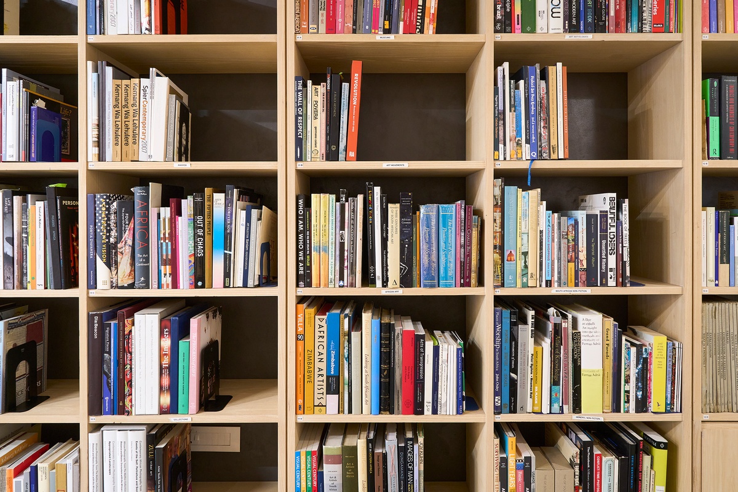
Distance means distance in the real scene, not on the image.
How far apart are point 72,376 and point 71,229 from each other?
75 centimetres

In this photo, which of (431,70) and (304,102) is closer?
(304,102)

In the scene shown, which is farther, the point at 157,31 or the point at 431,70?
the point at 431,70

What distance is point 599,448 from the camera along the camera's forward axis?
159 cm

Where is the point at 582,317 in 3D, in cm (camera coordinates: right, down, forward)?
(73, 24, 157)

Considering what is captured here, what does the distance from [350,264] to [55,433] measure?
1521 millimetres

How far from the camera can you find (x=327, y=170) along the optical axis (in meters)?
1.58

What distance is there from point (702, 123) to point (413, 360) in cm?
130

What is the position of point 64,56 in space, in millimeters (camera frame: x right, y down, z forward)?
(-1143, -711, 1712)

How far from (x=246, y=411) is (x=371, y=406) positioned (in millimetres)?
440

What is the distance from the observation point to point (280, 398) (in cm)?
156

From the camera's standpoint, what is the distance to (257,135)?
1953 mm

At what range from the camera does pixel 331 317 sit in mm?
1556

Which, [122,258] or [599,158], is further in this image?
[599,158]

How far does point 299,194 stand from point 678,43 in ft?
4.64

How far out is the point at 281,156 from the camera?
5.05 ft

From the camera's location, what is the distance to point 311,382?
1.57 m

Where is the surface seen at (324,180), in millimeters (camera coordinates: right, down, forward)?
(-190, -279, 1943)

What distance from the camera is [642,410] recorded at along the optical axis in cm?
156

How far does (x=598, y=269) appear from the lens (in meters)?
1.57

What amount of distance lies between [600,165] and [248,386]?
1.56 meters
